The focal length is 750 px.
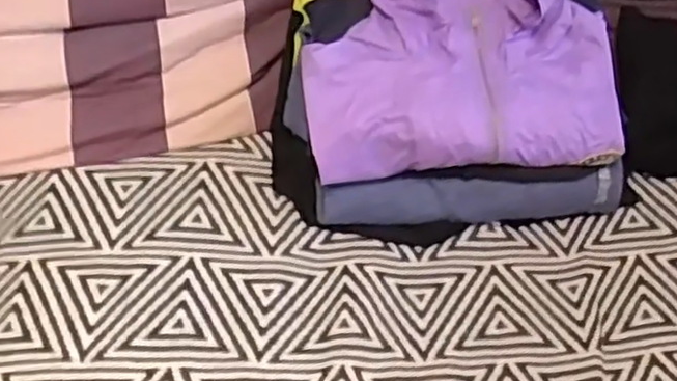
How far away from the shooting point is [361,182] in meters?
0.69

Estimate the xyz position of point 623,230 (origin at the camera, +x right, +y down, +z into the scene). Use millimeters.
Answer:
(288, 41, 742)

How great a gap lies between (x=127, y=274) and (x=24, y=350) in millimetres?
103

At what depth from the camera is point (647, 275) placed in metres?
0.71

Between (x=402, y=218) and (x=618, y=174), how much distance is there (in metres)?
0.21

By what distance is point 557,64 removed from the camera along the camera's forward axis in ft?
2.26

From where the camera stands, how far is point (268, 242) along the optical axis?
28.06 inches

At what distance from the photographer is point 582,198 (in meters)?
0.72

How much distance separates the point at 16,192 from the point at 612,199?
579 mm

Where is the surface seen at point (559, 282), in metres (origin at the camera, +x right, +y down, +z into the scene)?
(0.210, 0.088, 0.701)

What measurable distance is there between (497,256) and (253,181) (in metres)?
0.25

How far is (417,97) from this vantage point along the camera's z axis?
2.195 feet

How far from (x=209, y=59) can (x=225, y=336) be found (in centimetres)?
28.5

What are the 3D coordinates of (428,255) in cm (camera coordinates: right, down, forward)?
(8.8, 6.4, 72.7)

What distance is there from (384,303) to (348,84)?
201mm

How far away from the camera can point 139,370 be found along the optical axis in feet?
2.04

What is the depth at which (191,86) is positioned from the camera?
0.76m

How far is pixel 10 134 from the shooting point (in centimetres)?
74.3
